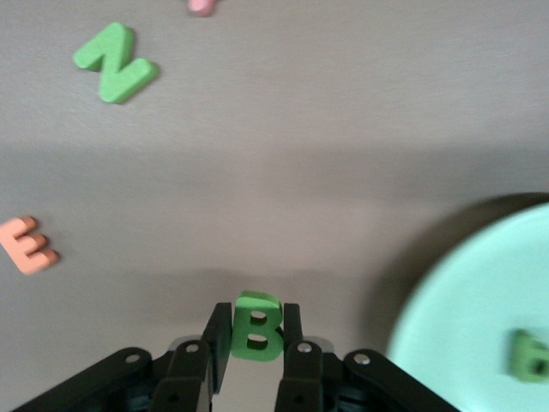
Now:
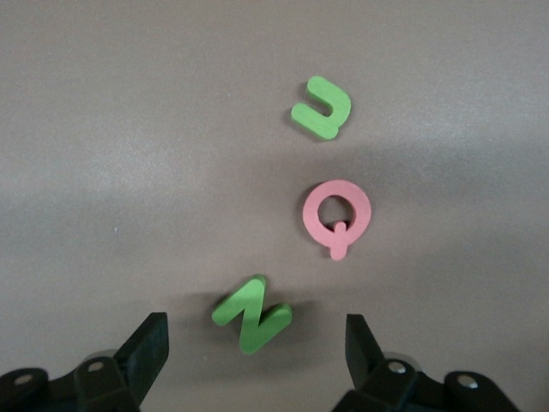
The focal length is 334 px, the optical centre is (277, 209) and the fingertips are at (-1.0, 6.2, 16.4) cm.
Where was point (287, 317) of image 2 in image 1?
[147, 65]
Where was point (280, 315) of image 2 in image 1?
[138, 63]
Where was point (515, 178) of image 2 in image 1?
out of view
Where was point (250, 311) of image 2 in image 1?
[111, 57]
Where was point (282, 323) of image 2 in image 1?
[141, 70]
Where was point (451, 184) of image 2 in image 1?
out of view
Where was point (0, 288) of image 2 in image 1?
out of view
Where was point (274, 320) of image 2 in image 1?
[133, 66]
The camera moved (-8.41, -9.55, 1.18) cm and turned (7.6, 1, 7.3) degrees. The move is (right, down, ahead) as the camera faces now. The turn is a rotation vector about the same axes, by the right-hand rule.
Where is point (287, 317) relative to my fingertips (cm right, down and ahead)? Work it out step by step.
Match in image 1: (147, 65)
Lens distortion: small
Corrected for the turn = (147, 65) rotated by (-7.6, -1, -7.3) degrees = (132, 131)
Shift in y = 131 - 317 = -186 px
Pixels from centre = 131 - 209 = -78 px
Depth = (focal length * move down - pixels from centre * move ahead) / shift = (334 * (-9.55) - (-78) * 1.18) / (-186) = (-3189.7 - (-92.04)) / (-186) = -3097.66 / (-186) = 16.7 cm
Right of the camera = (x - centre x) * depth / focal length = (287 - 277) * 16.7 / 334 = 0.5 cm
Down from the camera = (y - centre y) * depth / focal length = (317 - 209) * 16.7 / 334 = 5.4 cm
Offset = (right, down, depth) - fingertips = (0.5, 5.4, 16.7) - (-1.0, 6.2, 16.4) = (1.5, -0.8, 0.3) cm
Is that point where the fingertips would close? yes
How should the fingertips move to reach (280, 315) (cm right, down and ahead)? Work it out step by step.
Match in image 1: (138, 63)
Lens distortion: small
Corrected for the turn = (138, 63) rotated by (-7.6, -1, -7.3) degrees = (123, 130)
Shift in y = 130 - 315 = -185 px
Pixels from centre = 130 - 209 = -79 px
Depth = (focal length * move down - pixels from centre * move ahead) / shift = (334 * (-9.55) - (-79) * 1.18) / (-185) = (-3189.7 - (-93.22)) / (-185) = -3096.48 / (-185) = 16.7 cm
Right of the camera = (x - centre x) * depth / focal length = (280 - 277) * 16.7 / 334 = 0.1 cm
Down from the camera = (y - centre y) * depth / focal length = (315 - 209) * 16.7 / 334 = 5.3 cm
Offset = (right, down, depth) - fingertips = (0.1, 5.3, 16.7) - (-1.0, 6.2, 16.4) = (1.1, -0.9, 0.3) cm
Is that point where the fingertips would close? yes
